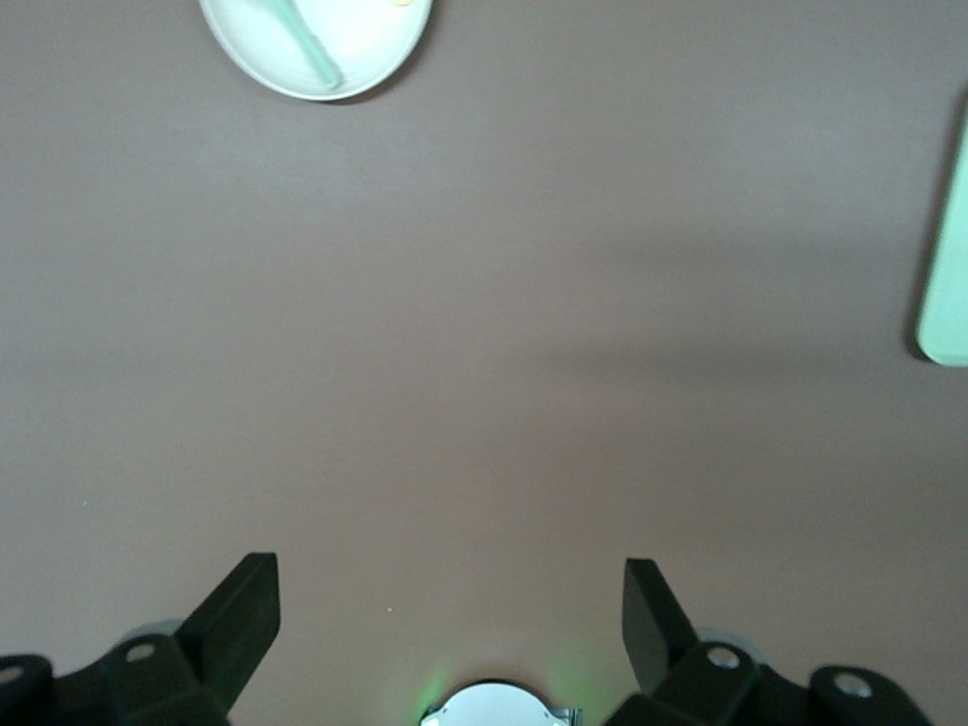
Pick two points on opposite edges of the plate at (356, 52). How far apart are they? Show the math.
Physical size ≈ 16.5 cm
Edges: (224, 50), (412, 50)
Size in the image = 412 - 224 = 188 px
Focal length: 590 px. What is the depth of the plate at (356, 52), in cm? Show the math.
Distance from the camera = focal length · physical size / size in the image = 590 · 16.5 / 188 = 51.8 cm
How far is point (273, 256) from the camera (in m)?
0.577
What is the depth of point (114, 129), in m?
0.550
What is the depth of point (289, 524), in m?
0.665
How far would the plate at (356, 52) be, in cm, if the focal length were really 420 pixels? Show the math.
Distance from the camera = focal length · physical size / size in the image = 420 · 16.5 / 188 = 36.9 cm
